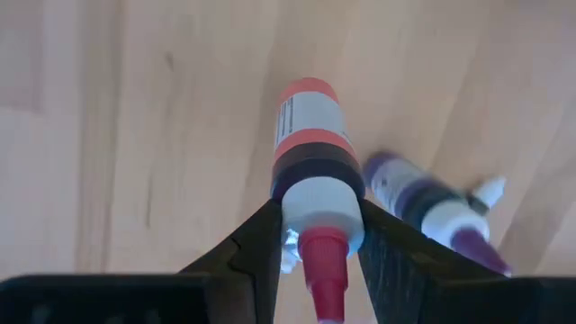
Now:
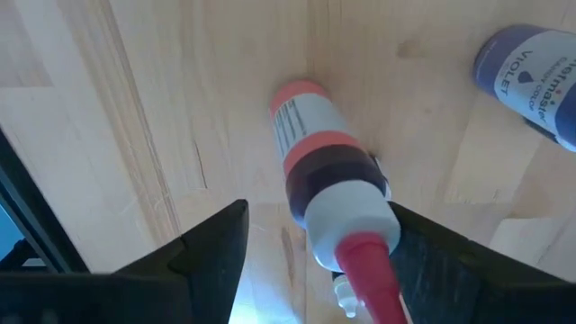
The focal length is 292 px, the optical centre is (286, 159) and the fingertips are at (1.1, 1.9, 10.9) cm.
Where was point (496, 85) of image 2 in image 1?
[372, 184]
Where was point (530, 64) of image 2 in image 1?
[387, 175]
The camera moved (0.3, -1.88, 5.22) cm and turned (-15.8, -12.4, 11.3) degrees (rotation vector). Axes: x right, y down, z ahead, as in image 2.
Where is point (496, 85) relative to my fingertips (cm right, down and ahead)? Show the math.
Match in image 1: (372, 184)
Lens distortion: small
Corrected for the turn = (372, 184) rotated by (15.8, 12.4, -11.3) degrees = (445, 75)
Parallax in x = 445 - 496 = -51 px
Pixels from centre = 445 - 286 = 159 px
Depth = (focal length × move right - pixels from centre × move ahead) / parallax = (292 × 0.3 - 159 × 5.22) / (-51) = (87.6 - 829.98) / (-51) = -742.38 / (-51) = 14.6 cm
Right of the camera ≈ 10.7 cm
Down from the camera ≈ -3.7 cm
Offset = (right, down, depth) - fingertips = (10.7, -3.7, 14.6) - (1.1, 1.9, 10.9) = (9.6, -5.6, 3.7) cm
If I closed now, would that point be between the fingertips? no
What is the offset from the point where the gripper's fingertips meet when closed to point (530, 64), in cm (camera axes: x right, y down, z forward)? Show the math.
Match in image 1: (387, 175)
Lens distortion: small
Corrected for the turn = (387, 175) rotated by (15.8, 12.4, -11.3) degrees = (463, 60)
Parallax in x = 463 - 530 = -67 px
Pixels from centre = 463 - 286 = 177 px
Depth = (focal length × move right - pixels from centre × move ahead) / parallax = (292 × 0.3 - 177 × 5.22) / (-67) = (87.6 - 923.94) / (-67) = -836.34 / (-67) = 12.5 cm
Right of the camera ≈ 10.6 cm
Down from the camera ≈ -4.1 cm
Offset = (right, down, depth) - fingertips = (10.6, -4.1, 12.5) - (1.1, 1.9, 10.9) = (9.5, -6.0, 1.6) cm
If I closed now, would that point be between the fingertips? no
